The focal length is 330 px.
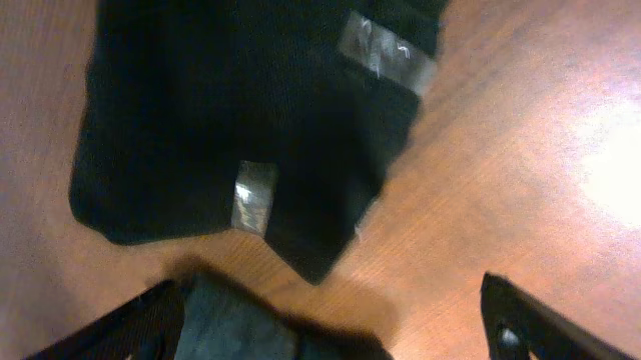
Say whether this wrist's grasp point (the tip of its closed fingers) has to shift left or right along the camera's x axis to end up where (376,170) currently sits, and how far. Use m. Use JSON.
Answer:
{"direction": "right", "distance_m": 0.030}

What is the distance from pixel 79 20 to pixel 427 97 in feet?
0.619

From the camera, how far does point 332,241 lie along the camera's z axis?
17.4 cm

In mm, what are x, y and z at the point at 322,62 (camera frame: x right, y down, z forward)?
(2, -54, 150)

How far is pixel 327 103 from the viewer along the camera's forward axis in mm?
156

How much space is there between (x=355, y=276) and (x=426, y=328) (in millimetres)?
54

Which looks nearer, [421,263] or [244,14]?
[244,14]

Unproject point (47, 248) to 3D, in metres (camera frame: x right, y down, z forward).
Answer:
(-0.213, 0.055, 0.254)

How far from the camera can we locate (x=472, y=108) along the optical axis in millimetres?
145

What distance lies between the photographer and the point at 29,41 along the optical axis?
188mm

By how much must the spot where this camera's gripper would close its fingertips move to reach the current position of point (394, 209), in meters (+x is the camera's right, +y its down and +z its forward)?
(0.041, -0.019, 0.077)

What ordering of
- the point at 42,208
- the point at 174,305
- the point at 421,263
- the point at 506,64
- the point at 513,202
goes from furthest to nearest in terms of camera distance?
the point at 42,208
the point at 421,263
the point at 513,202
the point at 506,64
the point at 174,305

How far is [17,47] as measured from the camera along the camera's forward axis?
0.191 metres

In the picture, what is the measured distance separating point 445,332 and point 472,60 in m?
0.154

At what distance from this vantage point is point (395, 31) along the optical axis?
140 millimetres

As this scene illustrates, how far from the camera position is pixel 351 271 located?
193mm

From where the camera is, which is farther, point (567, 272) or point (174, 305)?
point (567, 272)

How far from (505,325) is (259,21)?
0.486 feet

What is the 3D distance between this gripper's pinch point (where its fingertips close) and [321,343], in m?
0.139

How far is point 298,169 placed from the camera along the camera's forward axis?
16.8cm

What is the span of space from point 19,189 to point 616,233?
36.9 cm

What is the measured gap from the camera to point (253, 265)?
0.209 metres

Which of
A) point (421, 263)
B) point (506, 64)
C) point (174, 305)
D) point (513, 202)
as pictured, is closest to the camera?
point (174, 305)

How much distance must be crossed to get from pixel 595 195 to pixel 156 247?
25.5 cm

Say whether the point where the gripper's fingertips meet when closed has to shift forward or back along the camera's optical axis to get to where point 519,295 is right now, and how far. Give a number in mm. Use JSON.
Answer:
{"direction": "back", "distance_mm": 21}

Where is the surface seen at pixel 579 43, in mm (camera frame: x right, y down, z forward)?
(103, -53, 127)

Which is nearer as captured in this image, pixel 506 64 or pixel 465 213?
pixel 506 64
